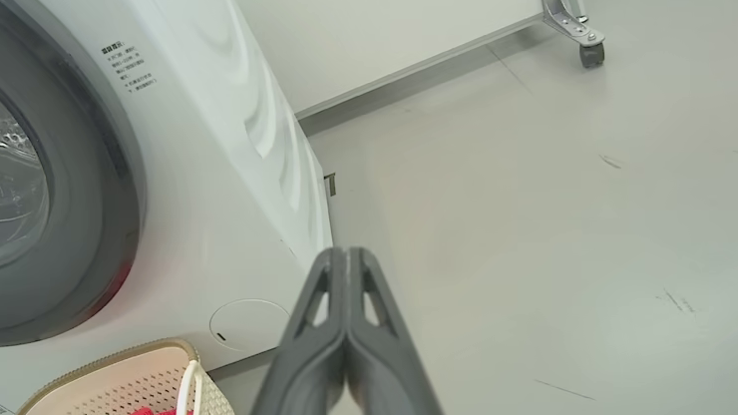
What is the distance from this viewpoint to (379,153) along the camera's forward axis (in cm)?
103.0

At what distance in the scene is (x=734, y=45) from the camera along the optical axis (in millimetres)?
856

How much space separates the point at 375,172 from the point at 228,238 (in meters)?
0.48

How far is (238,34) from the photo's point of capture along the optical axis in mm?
752

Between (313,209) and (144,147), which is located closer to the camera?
(144,147)

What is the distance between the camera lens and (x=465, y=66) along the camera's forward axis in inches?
46.68

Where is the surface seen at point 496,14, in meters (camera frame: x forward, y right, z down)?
(1.033, 0.247, -0.380)

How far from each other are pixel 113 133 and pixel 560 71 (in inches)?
33.77

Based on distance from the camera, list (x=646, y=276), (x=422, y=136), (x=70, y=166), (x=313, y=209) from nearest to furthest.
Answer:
(x=70, y=166) < (x=646, y=276) < (x=313, y=209) < (x=422, y=136)

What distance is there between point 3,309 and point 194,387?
0.23 meters

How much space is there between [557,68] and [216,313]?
81.1 cm

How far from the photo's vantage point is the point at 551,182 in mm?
768

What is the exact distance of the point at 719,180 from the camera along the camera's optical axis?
0.65 meters

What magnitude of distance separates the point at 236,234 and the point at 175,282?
10.3 centimetres

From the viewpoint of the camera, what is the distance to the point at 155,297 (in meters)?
0.57

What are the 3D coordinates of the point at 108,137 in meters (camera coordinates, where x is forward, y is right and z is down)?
(0.407, -0.224, -0.061)

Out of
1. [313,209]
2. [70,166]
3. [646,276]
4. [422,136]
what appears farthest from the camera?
[422,136]

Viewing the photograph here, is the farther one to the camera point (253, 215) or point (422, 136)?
point (422, 136)

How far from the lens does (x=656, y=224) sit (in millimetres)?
636

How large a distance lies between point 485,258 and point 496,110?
39.7 centimetres

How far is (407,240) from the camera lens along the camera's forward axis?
786 millimetres

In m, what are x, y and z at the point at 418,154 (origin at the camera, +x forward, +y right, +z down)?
(0.969, 0.091, -0.101)

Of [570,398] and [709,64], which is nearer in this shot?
[570,398]
